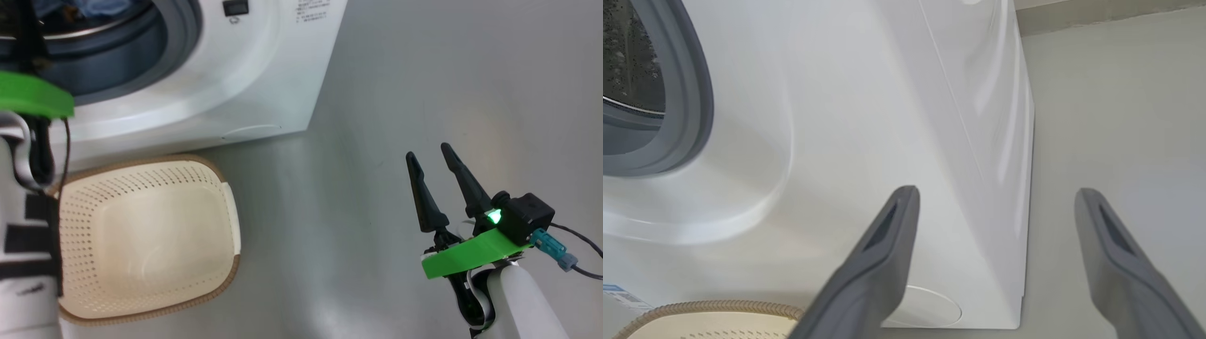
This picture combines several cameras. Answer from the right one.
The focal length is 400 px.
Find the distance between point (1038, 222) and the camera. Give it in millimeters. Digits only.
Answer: 532
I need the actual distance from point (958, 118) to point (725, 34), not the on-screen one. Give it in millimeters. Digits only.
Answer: 156
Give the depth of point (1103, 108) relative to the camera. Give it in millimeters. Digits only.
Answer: 632
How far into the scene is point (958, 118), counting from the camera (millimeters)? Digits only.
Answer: 285
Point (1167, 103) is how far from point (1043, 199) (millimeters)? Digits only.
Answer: 282
